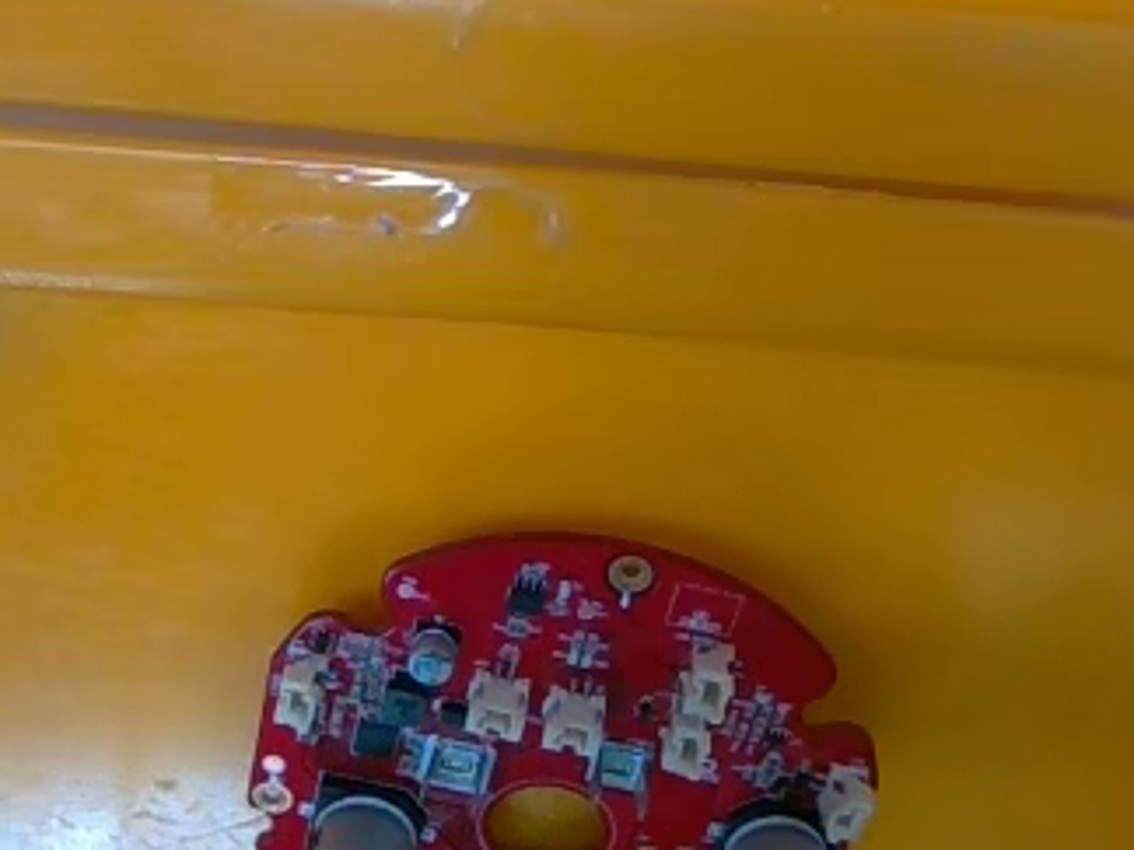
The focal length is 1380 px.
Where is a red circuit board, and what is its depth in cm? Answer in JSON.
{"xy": [327, 697], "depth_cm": 19.9}
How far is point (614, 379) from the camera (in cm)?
19.5
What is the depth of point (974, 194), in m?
0.124
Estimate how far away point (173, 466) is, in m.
0.199
